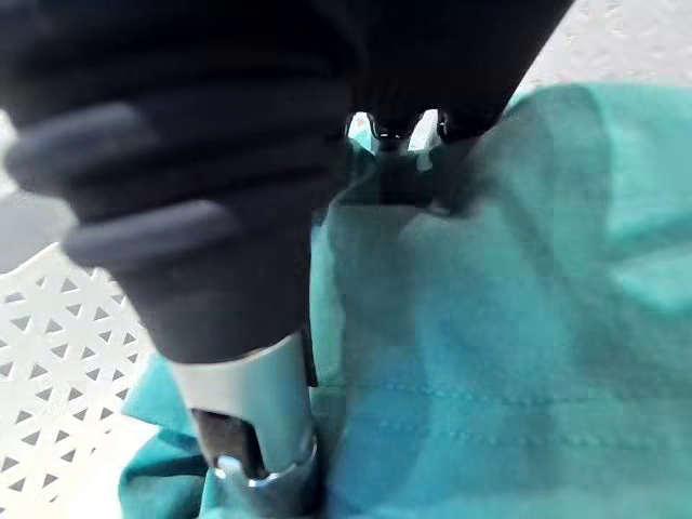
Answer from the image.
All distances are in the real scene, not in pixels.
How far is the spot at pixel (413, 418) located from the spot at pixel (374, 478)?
Approx. 0.017 metres
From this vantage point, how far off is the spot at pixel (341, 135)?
Approx. 0.060 metres
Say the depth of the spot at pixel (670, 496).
Approx. 0.066 metres
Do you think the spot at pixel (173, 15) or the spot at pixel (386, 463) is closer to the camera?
The spot at pixel (173, 15)
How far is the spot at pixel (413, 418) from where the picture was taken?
Approx. 0.082 metres
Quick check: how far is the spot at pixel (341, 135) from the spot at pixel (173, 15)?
Approx. 0.030 metres
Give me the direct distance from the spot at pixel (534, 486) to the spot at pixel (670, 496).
Approx. 0.027 metres
